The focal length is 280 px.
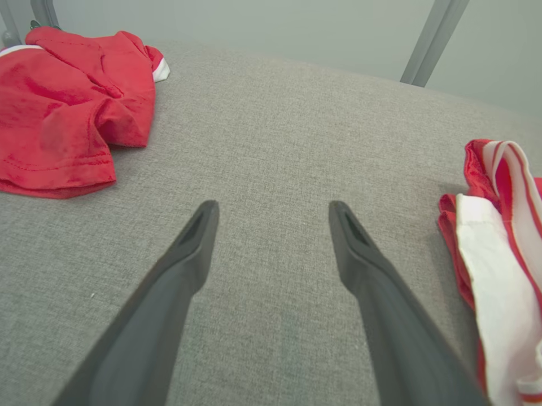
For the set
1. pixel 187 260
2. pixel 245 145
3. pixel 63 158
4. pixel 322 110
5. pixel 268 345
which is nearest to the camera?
pixel 187 260

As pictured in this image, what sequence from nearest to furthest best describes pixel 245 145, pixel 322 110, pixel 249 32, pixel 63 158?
pixel 63 158, pixel 245 145, pixel 322 110, pixel 249 32

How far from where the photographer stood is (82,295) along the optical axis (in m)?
0.143

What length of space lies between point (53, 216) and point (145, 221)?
0.057 metres

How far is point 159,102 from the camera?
0.852ft

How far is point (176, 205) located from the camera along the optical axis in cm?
18.2

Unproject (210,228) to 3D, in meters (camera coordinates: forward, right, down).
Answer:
(0.092, -0.020, 0.009)

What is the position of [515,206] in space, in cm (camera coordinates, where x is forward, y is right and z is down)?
(17.1, 15.4, 0.2)

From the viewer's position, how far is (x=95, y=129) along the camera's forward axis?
165mm

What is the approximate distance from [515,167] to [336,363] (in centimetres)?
16.3

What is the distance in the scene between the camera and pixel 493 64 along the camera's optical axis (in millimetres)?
638

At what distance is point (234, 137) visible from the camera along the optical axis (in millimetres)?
233

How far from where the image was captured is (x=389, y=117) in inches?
11.51

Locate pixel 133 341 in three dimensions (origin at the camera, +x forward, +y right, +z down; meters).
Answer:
(0.057, -0.029, 0.029)

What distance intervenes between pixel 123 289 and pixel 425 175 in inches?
9.26

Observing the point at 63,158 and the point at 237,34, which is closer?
the point at 63,158

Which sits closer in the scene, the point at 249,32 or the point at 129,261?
the point at 129,261

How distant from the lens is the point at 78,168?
163mm

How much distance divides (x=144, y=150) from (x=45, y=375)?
149 millimetres

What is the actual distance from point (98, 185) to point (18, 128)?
80mm

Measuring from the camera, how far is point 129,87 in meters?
0.231

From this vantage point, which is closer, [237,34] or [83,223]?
[83,223]

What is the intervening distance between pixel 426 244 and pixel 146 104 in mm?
241
